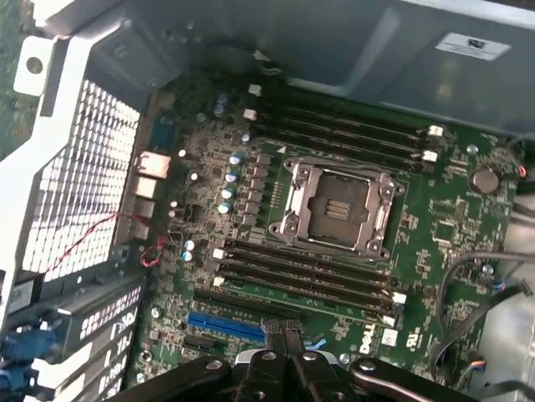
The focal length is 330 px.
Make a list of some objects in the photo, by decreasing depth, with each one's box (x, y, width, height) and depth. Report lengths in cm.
black cable: [512, 203, 23, 16]; 28.5 cm
red wire: [45, 213, 121, 59]; 28.2 cm
black RAM slot: [258, 87, 168, 51]; 27.7 cm
black RAM slot: [251, 123, 171, 50]; 27.6 cm
black RAM slot: [255, 112, 167, 46]; 27.6 cm
black RAM slot: [219, 271, 176, 45]; 27.6 cm
green motherboard: [127, 71, 390, 316]; 27.5 cm
black RAM slot: [220, 263, 173, 45]; 27.4 cm
black RAM slot: [257, 103, 168, 47]; 27.4 cm
black RAM slot: [227, 251, 165, 45]; 27.3 cm
blue PCIe slot: [187, 312, 78, 31]; 27.2 cm
black RAM slot: [182, 335, 35, 18]; 27.2 cm
black RAM slot: [193, 288, 109, 31]; 27.0 cm
black cable: [505, 132, 30, 18]; 26.7 cm

